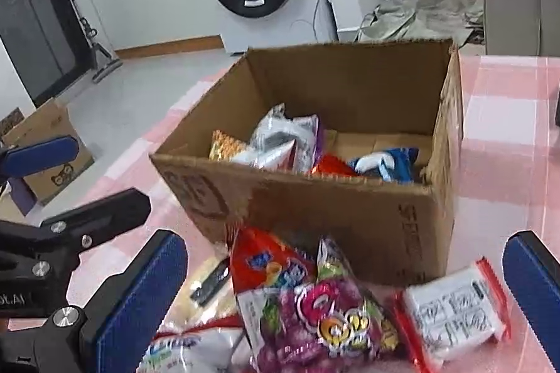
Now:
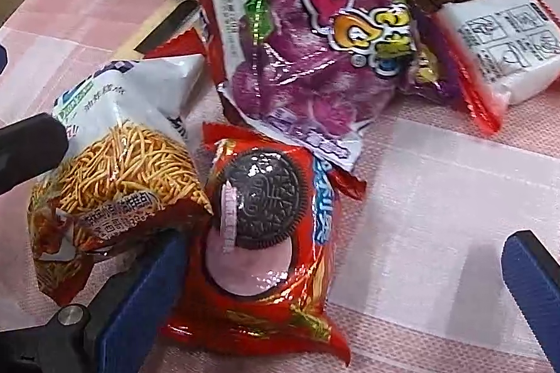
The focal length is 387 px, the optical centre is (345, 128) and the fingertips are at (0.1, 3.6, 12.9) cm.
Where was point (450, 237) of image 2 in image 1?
out of view
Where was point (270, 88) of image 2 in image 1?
[280, 364]
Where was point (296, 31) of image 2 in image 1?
[295, 330]
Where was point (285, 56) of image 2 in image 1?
[290, 345]
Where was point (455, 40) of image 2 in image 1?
[409, 320]
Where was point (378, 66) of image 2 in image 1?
[348, 353]
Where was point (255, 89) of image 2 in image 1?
[273, 360]
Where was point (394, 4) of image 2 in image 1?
[360, 309]
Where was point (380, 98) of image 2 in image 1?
[354, 362]
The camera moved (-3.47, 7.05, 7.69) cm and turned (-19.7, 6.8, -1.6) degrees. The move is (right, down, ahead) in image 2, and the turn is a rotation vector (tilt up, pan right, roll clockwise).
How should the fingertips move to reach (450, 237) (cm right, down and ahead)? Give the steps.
Same point in image 1: out of view, so can't triangulate
Depth ≈ 12.2 cm
Right of the camera ≈ 3.5 cm
Down from the camera ≈ 3.6 cm
From the fingertips = (right, down, depth) - fingertips = (3.5, 3.6, 12.2) - (0.1, 3.6, 12.9) = (3.4, 0.0, -0.7) cm
Would the fingertips close on that exact spot? maybe
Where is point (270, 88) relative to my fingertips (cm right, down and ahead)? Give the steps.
Same point in image 1: (280, 364)
Lens distortion: too large to triangulate
Depth ≈ 12.1 cm
Right of the camera = (x - centre x) · depth / focal length = (270 - 345) · 12.1 / 387 = -2.3 cm
Down from the camera = (y - centre y) · depth / focal length = (88 - 128) · 12.1 / 387 = -1.3 cm
From the fingertips = (right, down, depth) - fingertips = (-2.3, -1.3, 12.1) - (0.1, 3.6, 12.9) = (-2.4, -4.9, -0.8) cm
Would the fingertips close on that exact spot? no
